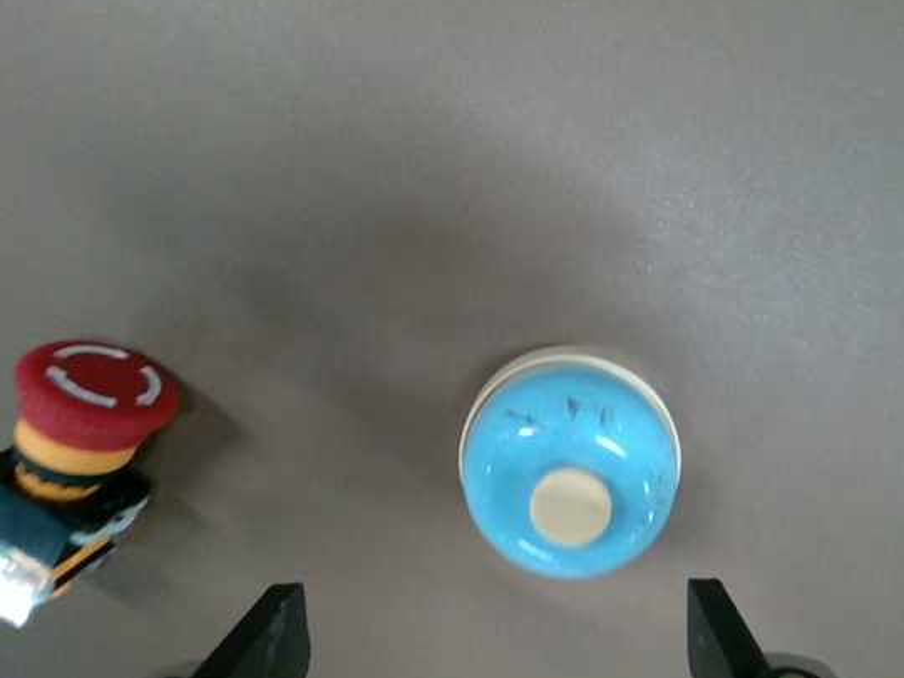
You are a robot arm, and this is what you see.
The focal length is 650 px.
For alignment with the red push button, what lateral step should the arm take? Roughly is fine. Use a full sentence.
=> The arm's lateral step to align the jaws with the red push button is 11cm left.
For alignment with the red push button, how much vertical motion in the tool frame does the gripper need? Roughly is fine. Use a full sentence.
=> In the wrist view, the vertical jog that puts the tool tip in line with the red push button is 5cm up.
